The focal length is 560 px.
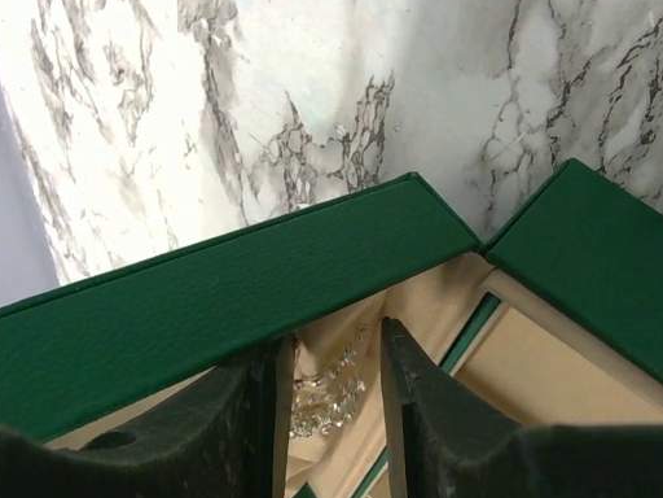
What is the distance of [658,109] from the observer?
0.495 feet

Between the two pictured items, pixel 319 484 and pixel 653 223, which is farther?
pixel 319 484

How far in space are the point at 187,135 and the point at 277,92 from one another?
0.088m

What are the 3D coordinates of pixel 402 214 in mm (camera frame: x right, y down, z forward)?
(18, -9, 145)

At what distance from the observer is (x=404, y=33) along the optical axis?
0.192 metres

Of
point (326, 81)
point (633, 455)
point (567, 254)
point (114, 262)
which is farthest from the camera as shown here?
point (114, 262)

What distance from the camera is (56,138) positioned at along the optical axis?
17.45 inches

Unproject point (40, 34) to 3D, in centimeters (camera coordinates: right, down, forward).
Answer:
(-18.7, -13.8, 37.1)

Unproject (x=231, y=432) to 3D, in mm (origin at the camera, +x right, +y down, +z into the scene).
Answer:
(-15, 27, 82)

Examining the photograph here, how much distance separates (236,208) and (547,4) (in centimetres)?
20.7

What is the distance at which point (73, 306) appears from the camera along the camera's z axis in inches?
4.55

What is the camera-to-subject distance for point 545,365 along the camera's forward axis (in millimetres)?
164

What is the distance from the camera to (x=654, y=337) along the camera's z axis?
0.133 meters

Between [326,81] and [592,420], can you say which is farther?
[326,81]

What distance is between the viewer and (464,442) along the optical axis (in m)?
0.069

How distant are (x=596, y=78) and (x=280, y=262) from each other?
0.106 m

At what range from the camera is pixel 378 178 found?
9.29 inches

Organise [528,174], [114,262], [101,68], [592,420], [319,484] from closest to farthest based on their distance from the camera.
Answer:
[592,420] < [528,174] < [319,484] < [101,68] < [114,262]

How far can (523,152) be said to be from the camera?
0.185m

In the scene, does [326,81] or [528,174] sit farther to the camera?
[326,81]

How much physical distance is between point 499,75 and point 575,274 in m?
0.072

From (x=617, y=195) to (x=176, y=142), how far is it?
0.795 feet

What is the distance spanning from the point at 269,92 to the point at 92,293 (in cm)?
15.8
